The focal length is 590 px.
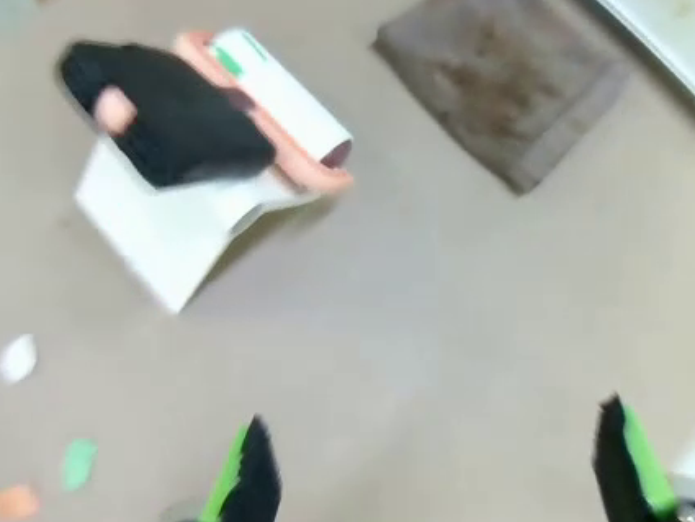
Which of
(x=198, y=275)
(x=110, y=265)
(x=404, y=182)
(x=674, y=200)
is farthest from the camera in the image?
(x=674, y=200)

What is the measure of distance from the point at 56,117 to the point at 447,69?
281mm

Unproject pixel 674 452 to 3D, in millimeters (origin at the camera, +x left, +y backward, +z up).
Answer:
(-245, -384, -146)

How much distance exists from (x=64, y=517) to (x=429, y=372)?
0.247 metres

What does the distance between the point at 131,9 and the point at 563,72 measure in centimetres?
34.0

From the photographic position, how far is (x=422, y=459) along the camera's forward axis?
355 millimetres

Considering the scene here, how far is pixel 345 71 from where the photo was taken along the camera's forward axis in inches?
16.17

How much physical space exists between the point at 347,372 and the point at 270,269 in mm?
80

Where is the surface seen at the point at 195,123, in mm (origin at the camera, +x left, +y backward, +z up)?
(65, -243, 58)

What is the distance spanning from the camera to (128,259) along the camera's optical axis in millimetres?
352

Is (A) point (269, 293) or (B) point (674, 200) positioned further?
(B) point (674, 200)

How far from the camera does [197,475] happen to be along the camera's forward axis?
0.330 metres

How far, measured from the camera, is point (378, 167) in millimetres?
397

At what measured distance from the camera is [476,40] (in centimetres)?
42.9

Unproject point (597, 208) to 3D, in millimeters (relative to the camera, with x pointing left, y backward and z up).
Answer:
(-189, -419, 40)

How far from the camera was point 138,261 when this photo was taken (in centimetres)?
34.6

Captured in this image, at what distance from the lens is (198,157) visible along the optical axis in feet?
0.743

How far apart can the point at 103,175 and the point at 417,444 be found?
0.252 metres

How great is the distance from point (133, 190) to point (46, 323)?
0.102 metres

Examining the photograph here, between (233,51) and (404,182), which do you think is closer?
(233,51)

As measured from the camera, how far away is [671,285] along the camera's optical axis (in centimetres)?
41.6

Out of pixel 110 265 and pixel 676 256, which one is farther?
pixel 676 256

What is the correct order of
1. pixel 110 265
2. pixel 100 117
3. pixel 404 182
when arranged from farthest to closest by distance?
pixel 404 182 → pixel 110 265 → pixel 100 117
